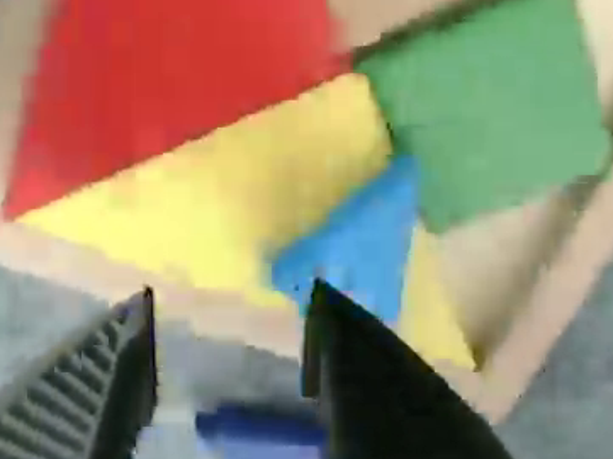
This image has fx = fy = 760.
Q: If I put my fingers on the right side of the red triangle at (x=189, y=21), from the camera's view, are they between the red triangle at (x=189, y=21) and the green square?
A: Yes.
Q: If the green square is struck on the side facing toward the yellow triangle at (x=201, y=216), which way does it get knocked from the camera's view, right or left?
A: Right.
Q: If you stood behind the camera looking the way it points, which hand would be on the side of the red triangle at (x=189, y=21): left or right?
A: Left.
